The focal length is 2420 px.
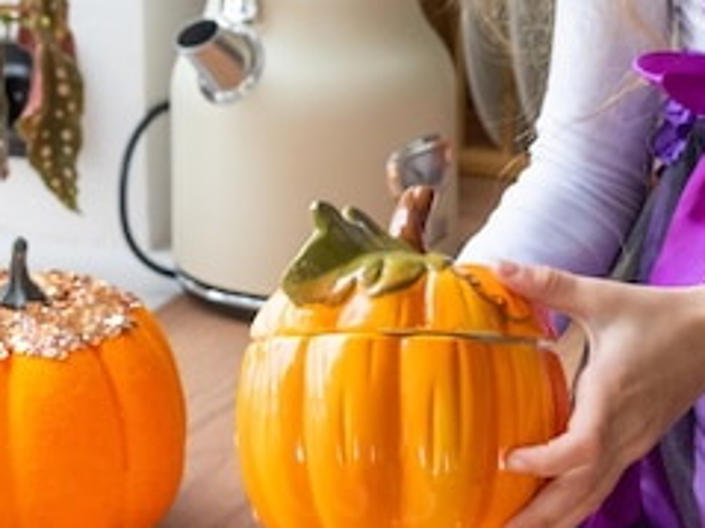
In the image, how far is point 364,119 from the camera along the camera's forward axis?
1.46 m

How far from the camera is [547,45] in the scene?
155cm

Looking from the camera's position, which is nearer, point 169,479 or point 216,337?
point 169,479

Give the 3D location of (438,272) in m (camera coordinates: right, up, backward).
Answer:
(0.03, 0.00, -0.97)

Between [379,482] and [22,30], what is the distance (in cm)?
62

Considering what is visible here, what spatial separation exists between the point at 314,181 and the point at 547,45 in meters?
0.19

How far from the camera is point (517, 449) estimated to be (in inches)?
38.2

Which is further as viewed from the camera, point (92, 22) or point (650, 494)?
point (92, 22)

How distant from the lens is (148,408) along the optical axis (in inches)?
46.9

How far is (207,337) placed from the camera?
58.5 inches

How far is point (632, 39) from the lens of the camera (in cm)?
125

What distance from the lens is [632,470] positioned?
1.15 metres

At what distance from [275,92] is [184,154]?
0.27 feet

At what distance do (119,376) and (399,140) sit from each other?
1.16ft

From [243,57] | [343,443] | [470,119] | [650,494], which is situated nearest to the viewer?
[343,443]

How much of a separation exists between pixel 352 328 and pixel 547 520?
11cm

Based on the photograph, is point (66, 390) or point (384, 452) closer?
point (384, 452)

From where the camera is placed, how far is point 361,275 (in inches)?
38.2

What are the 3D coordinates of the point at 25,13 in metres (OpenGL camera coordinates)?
(-0.20, 0.15, -1.48)

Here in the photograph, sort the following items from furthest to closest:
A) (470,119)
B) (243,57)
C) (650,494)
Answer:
(470,119), (243,57), (650,494)

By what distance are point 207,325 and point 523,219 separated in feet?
1.06

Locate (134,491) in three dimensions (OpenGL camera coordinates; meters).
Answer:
(-0.11, -0.11, -1.20)

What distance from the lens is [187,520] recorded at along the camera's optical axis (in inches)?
50.2
